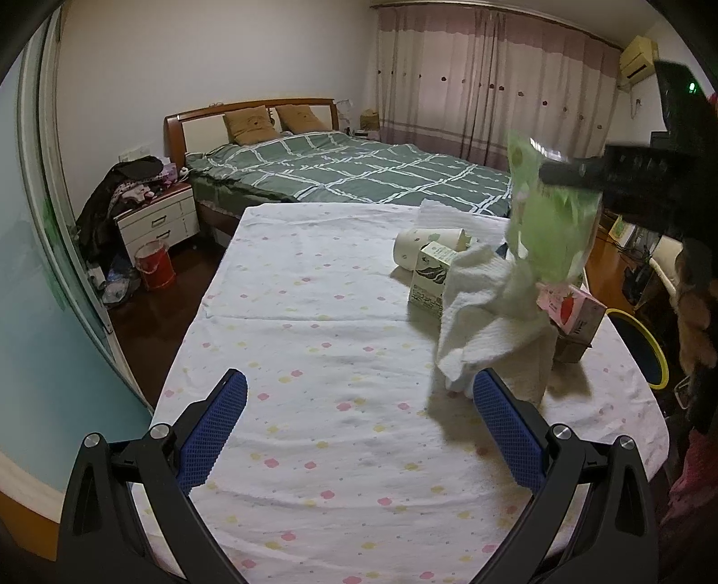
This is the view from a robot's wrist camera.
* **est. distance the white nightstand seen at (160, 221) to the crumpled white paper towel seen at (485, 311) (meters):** 1.94
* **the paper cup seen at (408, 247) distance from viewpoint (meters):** 0.36
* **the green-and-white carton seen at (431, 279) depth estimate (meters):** 0.30
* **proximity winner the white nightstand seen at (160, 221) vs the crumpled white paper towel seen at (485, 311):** crumpled white paper towel
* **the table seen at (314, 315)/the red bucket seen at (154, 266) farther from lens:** red bucket
